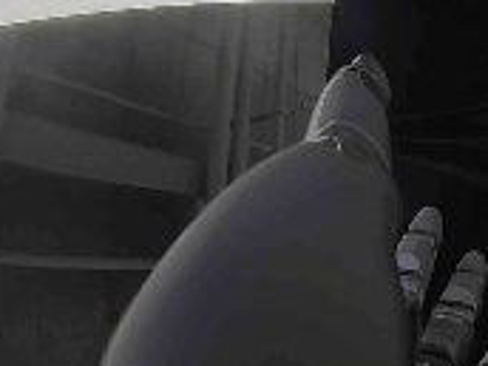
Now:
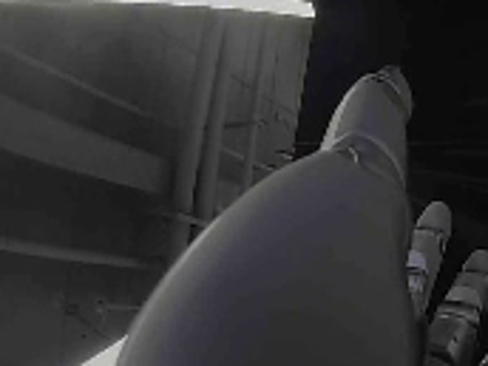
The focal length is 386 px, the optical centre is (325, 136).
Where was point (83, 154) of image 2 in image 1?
[114, 164]
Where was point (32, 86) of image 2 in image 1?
[58, 103]
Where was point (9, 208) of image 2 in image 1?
[45, 226]
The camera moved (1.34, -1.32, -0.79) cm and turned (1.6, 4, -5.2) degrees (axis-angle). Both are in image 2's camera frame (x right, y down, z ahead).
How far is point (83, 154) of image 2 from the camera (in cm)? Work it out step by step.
Match in image 1: (114, 164)
Lens distortion: too large to triangulate
Estimated depth ≈ 179.3 cm
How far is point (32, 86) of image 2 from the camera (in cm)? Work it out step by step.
Match in image 1: (58, 103)
Lens distortion: too large to triangulate
Estimated depth ≈ 173.0 cm
